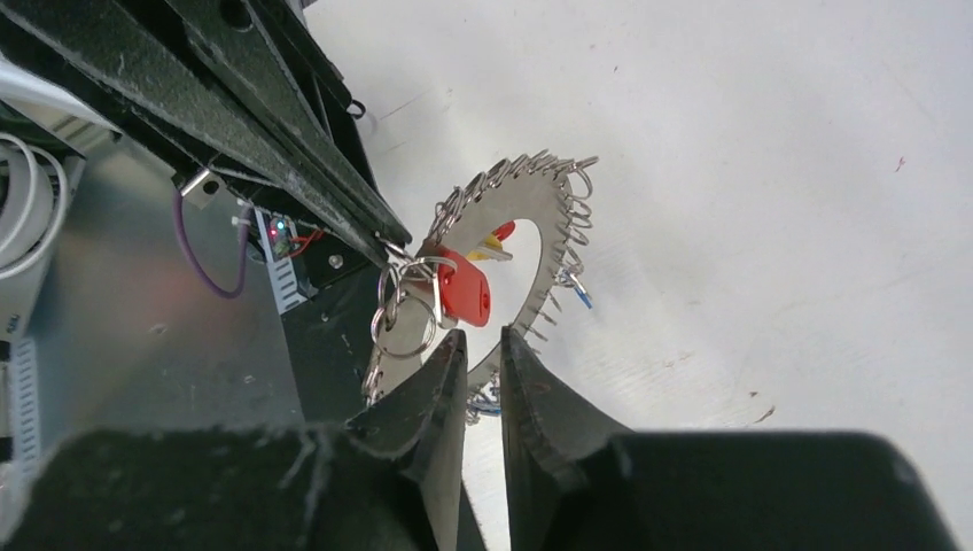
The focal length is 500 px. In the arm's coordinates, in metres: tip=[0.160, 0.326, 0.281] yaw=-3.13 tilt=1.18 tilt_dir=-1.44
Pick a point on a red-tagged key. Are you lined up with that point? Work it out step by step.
Red-tagged key: pixel (464, 287)
Going straight down, the gripper lands at: (584, 390)
Offset right in the image ≈ -0.017 m
Offset up in the image ≈ 0.025 m
Image right, in the arm's axes = (cos(yaw), sin(yaw)) = (cos(-3.13), sin(-3.13)) = (-1.000, -0.012)
Image up, in the arm's axes = (-sin(yaw), cos(yaw)) = (0.012, -1.000)
Move = offset right * image right + offset up * image up = -0.017 * (-1.000, -0.012) + 0.025 * (0.012, -1.000) = (0.017, -0.025) m
New position = tip + move = (0.160, 0.326) + (0.017, -0.025) = (0.177, 0.301) m
Length of the move = sqrt(0.017^2 + (-0.025)^2) = 0.030 m
Lined up (within 0.02 m)? 0.030 >= 0.02, so no
